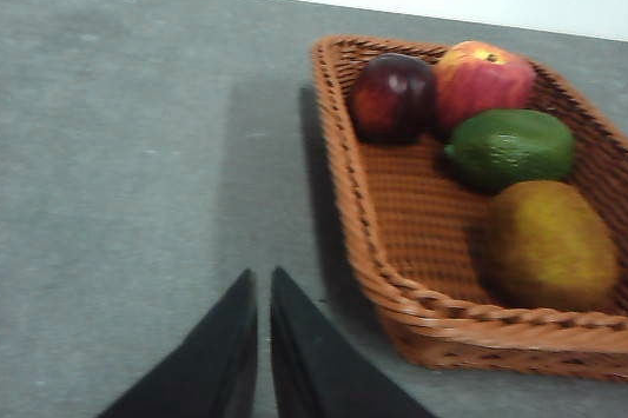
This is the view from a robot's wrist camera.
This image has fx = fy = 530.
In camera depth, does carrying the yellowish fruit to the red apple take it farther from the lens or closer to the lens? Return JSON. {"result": "farther"}
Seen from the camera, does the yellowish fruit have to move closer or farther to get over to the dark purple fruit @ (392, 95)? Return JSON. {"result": "farther"}
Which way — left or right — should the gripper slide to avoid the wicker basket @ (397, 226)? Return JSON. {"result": "left"}
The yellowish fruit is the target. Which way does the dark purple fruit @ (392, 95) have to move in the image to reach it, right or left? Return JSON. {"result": "right"}
